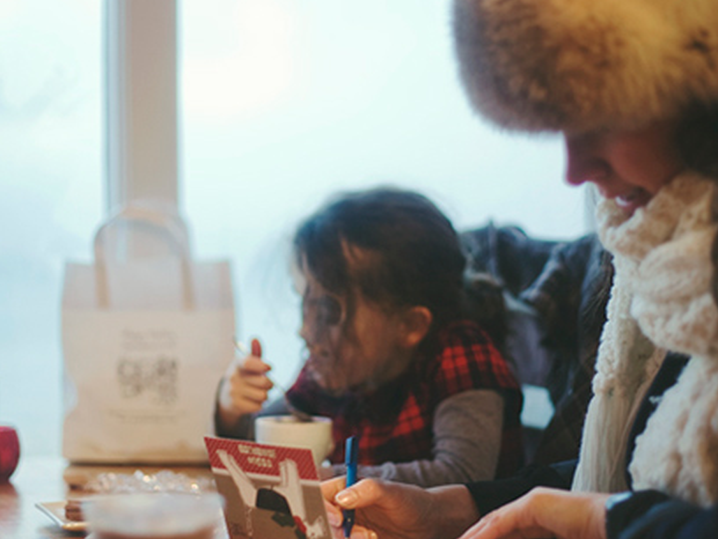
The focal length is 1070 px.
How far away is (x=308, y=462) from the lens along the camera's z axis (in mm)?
1011

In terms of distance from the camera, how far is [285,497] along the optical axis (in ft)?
3.43

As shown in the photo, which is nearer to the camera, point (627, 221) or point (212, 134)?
point (627, 221)

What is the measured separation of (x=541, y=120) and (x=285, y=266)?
1.09m

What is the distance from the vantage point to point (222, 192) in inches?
95.0

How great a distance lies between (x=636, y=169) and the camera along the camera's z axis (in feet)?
3.34

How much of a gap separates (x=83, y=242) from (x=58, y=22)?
18.5 inches

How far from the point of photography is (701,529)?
0.84 metres

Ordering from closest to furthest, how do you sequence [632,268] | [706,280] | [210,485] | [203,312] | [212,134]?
1. [706,280]
2. [632,268]
3. [210,485]
4. [203,312]
5. [212,134]

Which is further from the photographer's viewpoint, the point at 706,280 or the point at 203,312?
the point at 203,312

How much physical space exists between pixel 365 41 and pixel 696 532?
1857 millimetres

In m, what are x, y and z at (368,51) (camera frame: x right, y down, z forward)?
(0.02, -0.51, 2.54)

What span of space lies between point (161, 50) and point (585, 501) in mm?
1625

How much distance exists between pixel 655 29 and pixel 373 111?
65.1 inches

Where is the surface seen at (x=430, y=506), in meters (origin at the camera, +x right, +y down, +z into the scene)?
(0.08, 0.27, 1.22)

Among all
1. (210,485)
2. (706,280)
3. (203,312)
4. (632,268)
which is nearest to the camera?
(706,280)

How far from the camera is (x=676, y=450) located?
0.97 m

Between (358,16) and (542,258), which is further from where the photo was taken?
(358,16)

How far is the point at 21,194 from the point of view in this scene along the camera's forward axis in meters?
2.26

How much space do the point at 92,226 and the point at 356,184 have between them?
0.60m

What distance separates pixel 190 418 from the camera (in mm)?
1984

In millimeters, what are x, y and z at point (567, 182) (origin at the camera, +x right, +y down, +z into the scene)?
(207, -86, 1065)

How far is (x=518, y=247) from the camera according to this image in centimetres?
207
